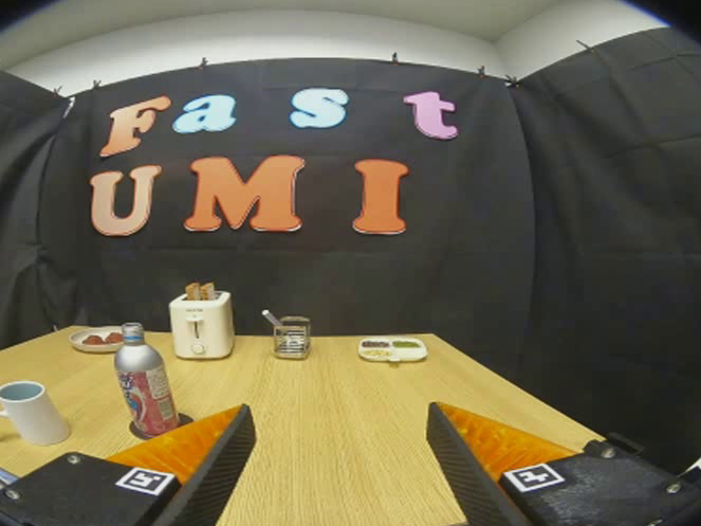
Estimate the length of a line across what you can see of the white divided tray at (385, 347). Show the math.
True size ≈ 16.9 cm
Edge pixels: (357, 349), (426, 349)
Apparent size = 426 - 357 = 69 px
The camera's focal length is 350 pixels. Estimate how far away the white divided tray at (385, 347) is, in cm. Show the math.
Depth = focal length · true size / apparent size = 350 · 16.9 / 69 = 85.7 cm
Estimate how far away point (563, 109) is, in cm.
70.2
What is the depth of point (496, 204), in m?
0.92
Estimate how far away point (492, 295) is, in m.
0.97
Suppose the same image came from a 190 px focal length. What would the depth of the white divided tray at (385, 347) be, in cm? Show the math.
Depth = focal length · true size / apparent size = 190 · 16.9 / 69 = 46.5 cm
